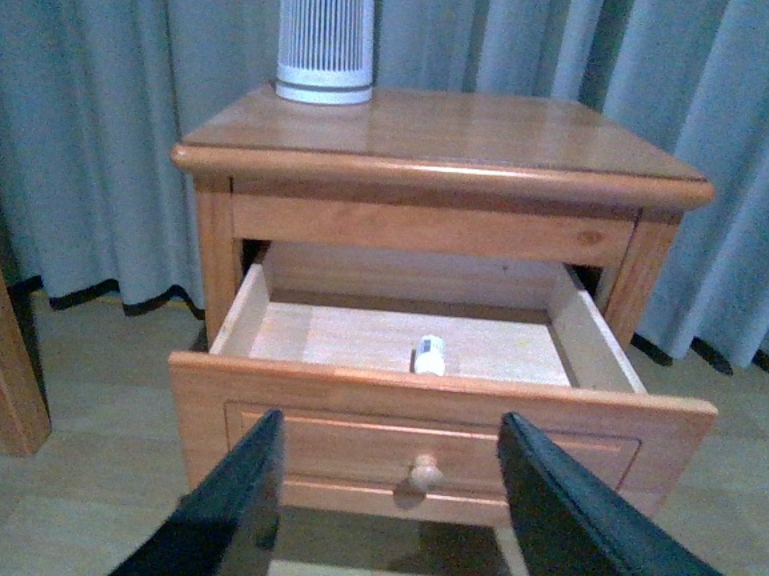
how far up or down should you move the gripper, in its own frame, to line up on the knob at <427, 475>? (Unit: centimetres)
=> Move 21.5 centimetres down.
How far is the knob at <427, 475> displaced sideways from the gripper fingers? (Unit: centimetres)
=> Approximately 5.2 centimetres right.
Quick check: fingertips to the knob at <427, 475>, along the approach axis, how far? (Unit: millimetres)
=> Roughly 194 millimetres ahead of the tips.
